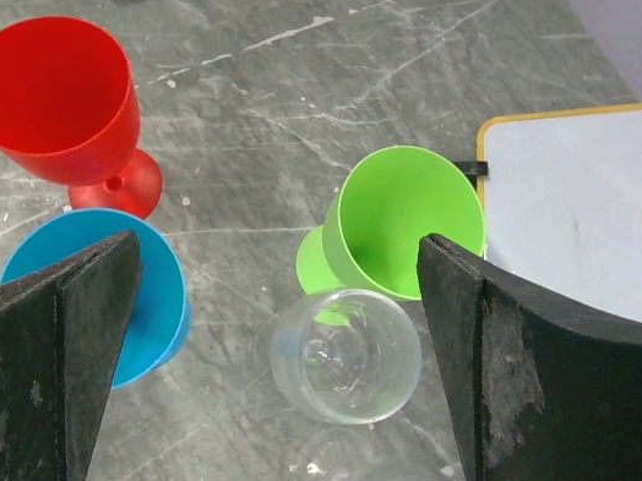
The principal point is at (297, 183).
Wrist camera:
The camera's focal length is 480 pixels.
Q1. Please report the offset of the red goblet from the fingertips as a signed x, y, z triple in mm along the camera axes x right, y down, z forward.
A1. (-150, -73, 144)

